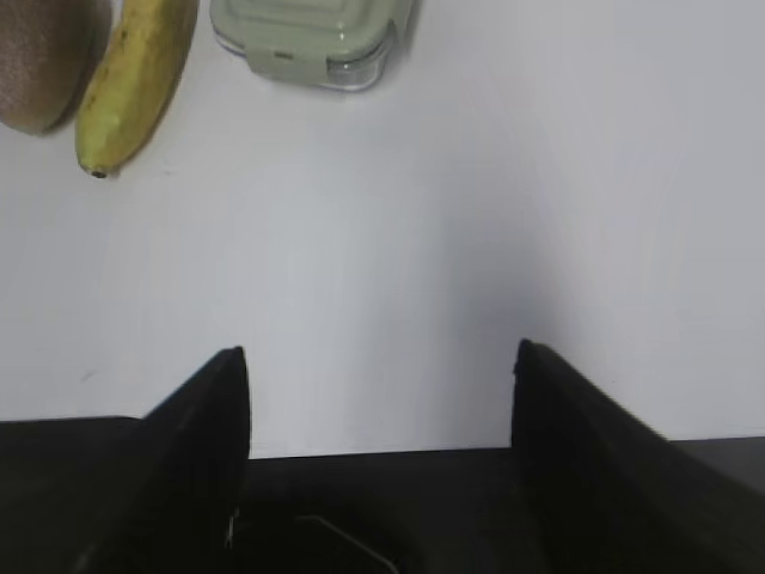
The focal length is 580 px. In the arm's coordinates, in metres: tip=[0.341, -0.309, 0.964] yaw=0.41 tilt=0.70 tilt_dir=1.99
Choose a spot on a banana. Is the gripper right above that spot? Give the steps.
Banana: pixel (138, 79)
Spot straight below the gripper: (377, 414)
Offset right in the picture ~ -0.135 m
Offset up in the picture ~ 0.187 m
Picture right, in the arm's axes = (cos(yaw), sin(yaw)) = (cos(0.41), sin(0.41)) = (0.917, 0.399)
Picture up, in the arm's axes = (-sin(yaw), cos(yaw)) = (-0.399, 0.917)
Move = offset right * picture right + offset up * picture up = -0.135 * (0.917, 0.399) + 0.187 * (-0.399, 0.917) = (-0.198, 0.118) m
Goal = tip + move = (0.341, -0.309) + (-0.198, 0.118) = (0.143, -0.191) m
Length of the move = sqrt((-0.198)**2 + 0.118**2) = 0.230 m
Lined up (within 0.02 m)? 0.230 >= 0.02, so no
